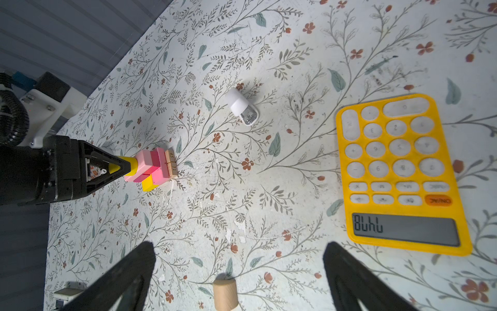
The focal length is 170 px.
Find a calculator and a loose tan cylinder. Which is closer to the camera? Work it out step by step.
Calculator: at (400, 172), depth ≈ 16.9 cm
Loose tan cylinder: at (225, 295), depth ≈ 23.4 cm
Comparison: 16.9 < 23.4
Closer to the camera: calculator
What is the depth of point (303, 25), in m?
0.261
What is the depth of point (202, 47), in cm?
36.0
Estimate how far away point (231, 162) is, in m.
0.282
